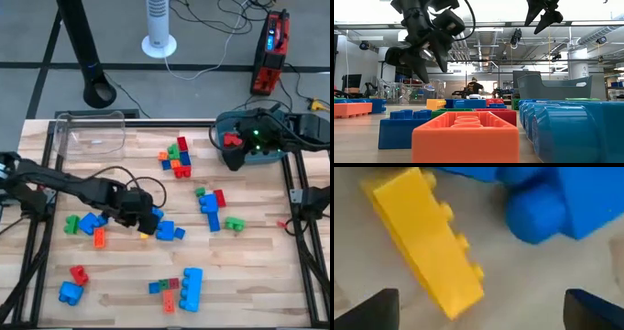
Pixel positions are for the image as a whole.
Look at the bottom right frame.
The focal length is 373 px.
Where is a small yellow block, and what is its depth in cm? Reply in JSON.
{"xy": [422, 243], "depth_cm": 14.2}
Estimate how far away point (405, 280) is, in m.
0.178
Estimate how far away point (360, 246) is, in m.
0.165
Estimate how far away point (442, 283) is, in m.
0.150
